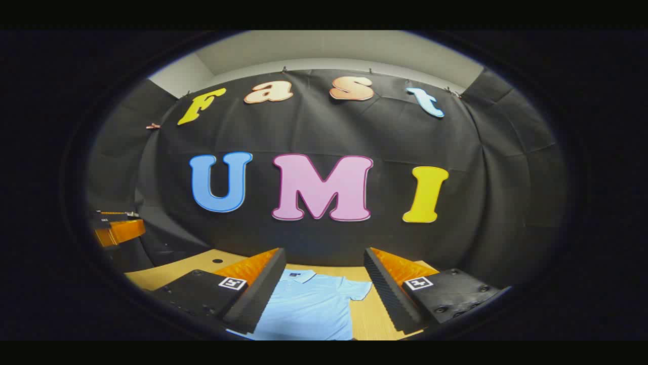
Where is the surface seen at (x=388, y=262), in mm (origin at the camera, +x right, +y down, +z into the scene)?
(53, 64, 107)

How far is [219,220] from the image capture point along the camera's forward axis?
0.607m

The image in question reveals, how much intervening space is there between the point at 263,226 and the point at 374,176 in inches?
20.21

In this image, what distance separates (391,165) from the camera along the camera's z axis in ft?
1.775

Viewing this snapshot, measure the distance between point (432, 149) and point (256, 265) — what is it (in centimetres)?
73.4

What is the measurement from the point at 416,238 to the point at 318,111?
2.518 feet

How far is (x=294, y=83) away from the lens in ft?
1.593

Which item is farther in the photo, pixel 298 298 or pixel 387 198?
pixel 387 198

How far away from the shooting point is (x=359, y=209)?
0.582m

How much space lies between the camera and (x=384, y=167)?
54.4cm

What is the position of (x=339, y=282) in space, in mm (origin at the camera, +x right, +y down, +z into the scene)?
(65, 409, 531)

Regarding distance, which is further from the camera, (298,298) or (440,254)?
(440,254)

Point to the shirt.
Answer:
(309, 309)

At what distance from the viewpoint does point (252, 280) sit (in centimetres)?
7.6

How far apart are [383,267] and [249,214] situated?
0.630m

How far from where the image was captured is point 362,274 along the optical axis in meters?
0.607

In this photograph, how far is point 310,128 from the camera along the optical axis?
525 millimetres
